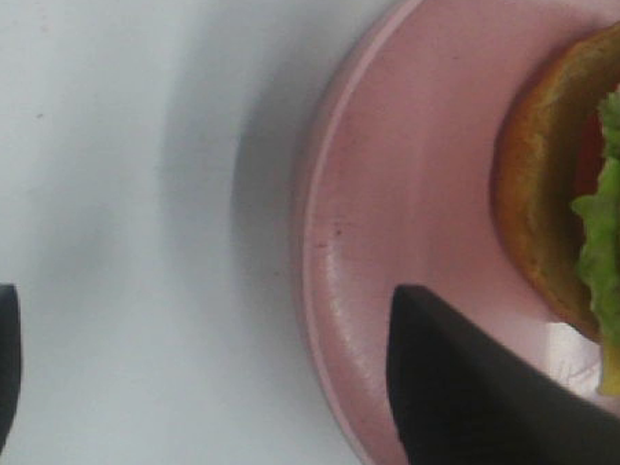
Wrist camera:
| the salmon-pink plate located at <386, 208> sideways distance from gripper | Right 62 millimeters. |
| tool tip to the burger located at <579, 196> along axis | 92 millimeters. |
| lateral correction for the burger located at <579, 196> | Right. |
| fingertip approach distance the salmon-pink plate located at <386, 208> | 107 millimeters. |
